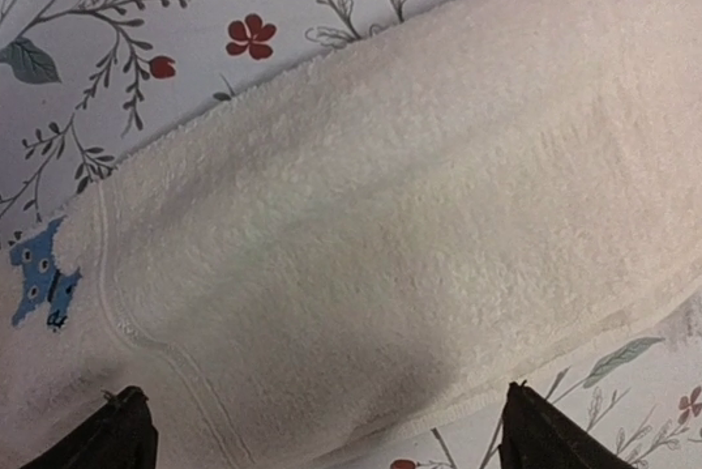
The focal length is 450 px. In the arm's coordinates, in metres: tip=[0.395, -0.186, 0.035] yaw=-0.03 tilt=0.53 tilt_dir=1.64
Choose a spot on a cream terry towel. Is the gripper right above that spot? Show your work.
Cream terry towel: pixel (456, 204)
Where the gripper would land: (334, 372)
Gap right in the picture ≈ 0.037 m
Gap up in the picture ≈ 0.050 m
Picture right, in the arm's axes = (cos(yaw), sin(yaw)) = (cos(-0.03), sin(-0.03)) = (1.000, -0.030)
Picture up, in the arm's axes = (-sin(yaw), cos(yaw)) = (0.030, 1.000)
Move = gap right * picture right + gap up * picture up = 0.037 * (1.000, -0.030) + 0.050 * (0.030, 1.000) = (0.038, 0.049) m
Target = tip + move = (0.395, -0.186) + (0.038, 0.049) = (0.433, -0.137) m
Distance to move = sqrt(0.038^2 + 0.049^2) = 0.062 m
Lined up (within 0.02 m)? 0.062 >= 0.02, so no
